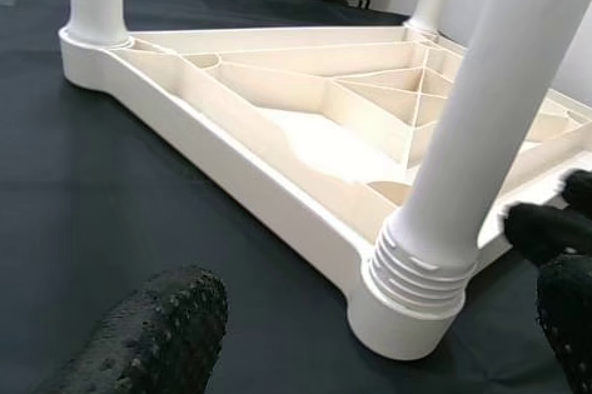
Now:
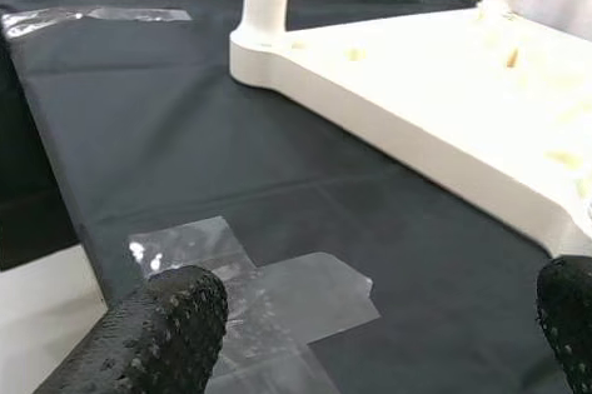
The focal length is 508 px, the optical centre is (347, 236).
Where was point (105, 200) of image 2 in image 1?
out of view
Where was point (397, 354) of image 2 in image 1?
out of view
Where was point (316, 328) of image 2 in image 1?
out of view
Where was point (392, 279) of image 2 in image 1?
out of view
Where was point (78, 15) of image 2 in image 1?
out of view
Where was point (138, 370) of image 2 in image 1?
on the gripper
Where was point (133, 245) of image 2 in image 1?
out of view
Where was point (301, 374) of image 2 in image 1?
out of view
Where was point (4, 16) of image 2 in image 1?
out of view
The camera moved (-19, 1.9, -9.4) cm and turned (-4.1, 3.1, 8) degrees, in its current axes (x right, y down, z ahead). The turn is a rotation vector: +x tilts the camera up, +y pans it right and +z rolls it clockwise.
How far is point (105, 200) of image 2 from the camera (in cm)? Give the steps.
Match in image 1: out of view, so can't triangulate
Depth ≈ 27.8 cm
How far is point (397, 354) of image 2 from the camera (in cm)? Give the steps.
Match in image 1: out of view, so can't triangulate
Depth ≈ 23.0 cm
